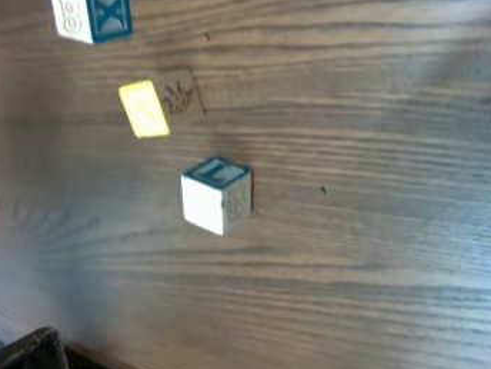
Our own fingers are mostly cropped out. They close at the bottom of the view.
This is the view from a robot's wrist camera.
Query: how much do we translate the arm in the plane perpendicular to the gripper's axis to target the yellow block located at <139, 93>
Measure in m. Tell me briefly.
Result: Just 0.081 m to the left and 0.011 m up.
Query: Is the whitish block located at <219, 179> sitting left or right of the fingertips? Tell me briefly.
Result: Hmm, left.
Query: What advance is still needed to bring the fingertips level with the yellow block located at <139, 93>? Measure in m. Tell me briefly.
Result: The yellow block located at <139, 93>: 0.179 m.
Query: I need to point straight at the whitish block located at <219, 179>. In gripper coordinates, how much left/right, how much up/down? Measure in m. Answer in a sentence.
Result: In the end effector's frame, pointing the fingers straight at the whitish block located at <219, 179> calls for a shift of 0.039 m to the left and 0.036 m down.
